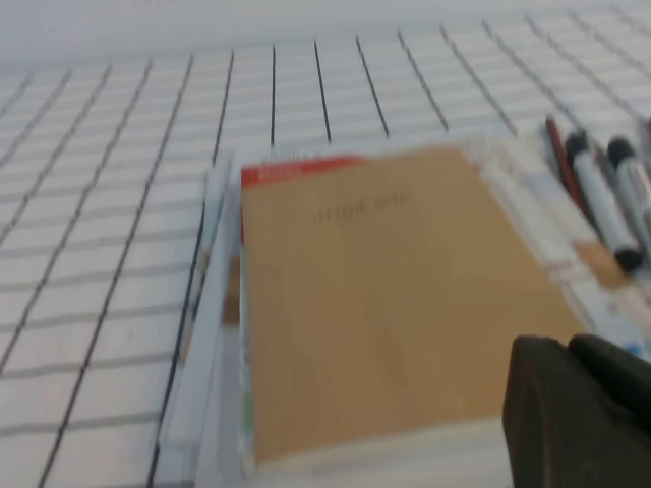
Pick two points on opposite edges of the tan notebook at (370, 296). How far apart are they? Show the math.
True span ≈ 13.9 cm
Endpoints: (249, 322), (535, 261)
Span in pixels = √((535 − 249)² + (322 − 261)²) = 292 px
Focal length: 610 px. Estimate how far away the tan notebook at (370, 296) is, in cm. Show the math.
Distance = focal length × true span ÷ span in pixels = 610 × 13.9 ÷ 292 = 29.0 cm
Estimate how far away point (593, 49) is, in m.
0.603
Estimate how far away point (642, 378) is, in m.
0.093
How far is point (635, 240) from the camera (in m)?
0.353
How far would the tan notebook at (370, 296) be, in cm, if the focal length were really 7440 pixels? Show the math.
Distance = focal length × true span ÷ span in pixels = 7440 × 13.9 ÷ 292 = 354.2 cm
